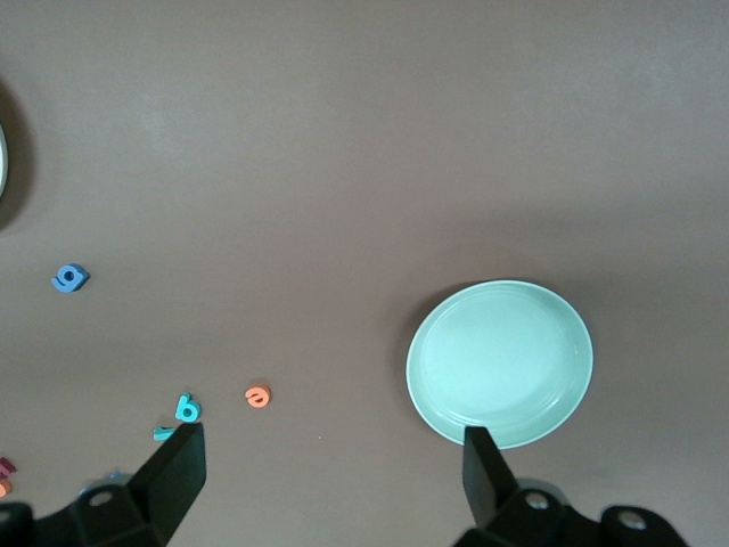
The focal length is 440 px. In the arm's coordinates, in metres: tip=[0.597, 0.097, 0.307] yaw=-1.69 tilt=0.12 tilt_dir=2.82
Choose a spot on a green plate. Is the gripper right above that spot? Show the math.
Green plate: at (500, 362)
Going straight down, the gripper lands at: (361, 263)
Gap right in the image ≈ 0.154 m
Gap up in the image ≈ -0.114 m
Image right, in the arm's axes = (cos(yaw), sin(yaw)) = (cos(-1.69), sin(-1.69)) = (-0.119, -0.993)
Image up, in the arm's axes = (-sin(yaw), cos(yaw)) = (0.993, -0.119)
Move = gap right × image right + gap up × image up = 0.154 × (-0.119, -0.993) + (-0.114) × (0.993, -0.119) = (-0.132, -0.139) m
Goal = tip + move = (0.597, 0.097) + (-0.132, -0.139) = (0.465, -0.042) m
Distance to move = √((-0.132)² + (-0.139)²) = 0.192 m
Lined up (within 0.02 m)? 0.192 ≥ 0.02, so no
